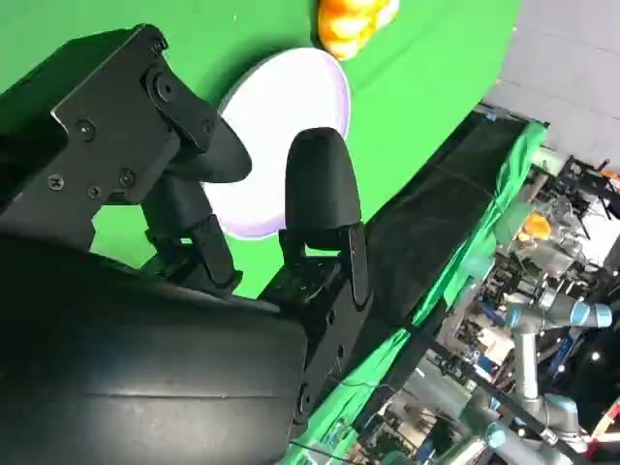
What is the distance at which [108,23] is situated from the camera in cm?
20.1

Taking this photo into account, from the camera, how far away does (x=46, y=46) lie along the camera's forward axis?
0.618ft

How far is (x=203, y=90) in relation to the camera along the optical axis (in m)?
0.269

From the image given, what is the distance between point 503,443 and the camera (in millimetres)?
1041

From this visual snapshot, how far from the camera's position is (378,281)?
0.900m
